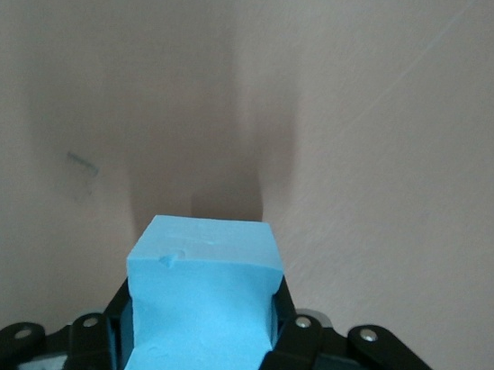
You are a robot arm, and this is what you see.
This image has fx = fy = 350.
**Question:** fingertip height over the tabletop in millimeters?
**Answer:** 41

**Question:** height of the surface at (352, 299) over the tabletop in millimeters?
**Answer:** 0

